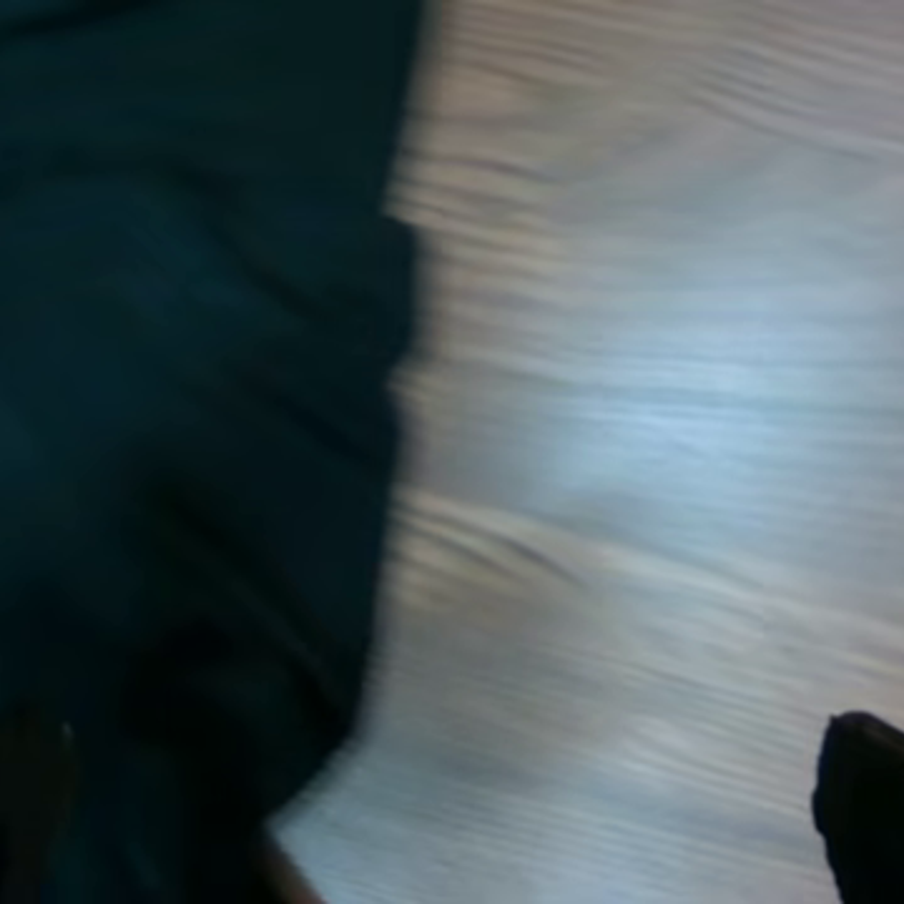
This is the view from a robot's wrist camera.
> From where this photo was taken, how far away is the black fabric seen at (x=26, y=327)? Measure in cm. Digits only.
24.4
> The black fabric seen at (x=26, y=327), relative to the gripper: left side or right side?
left
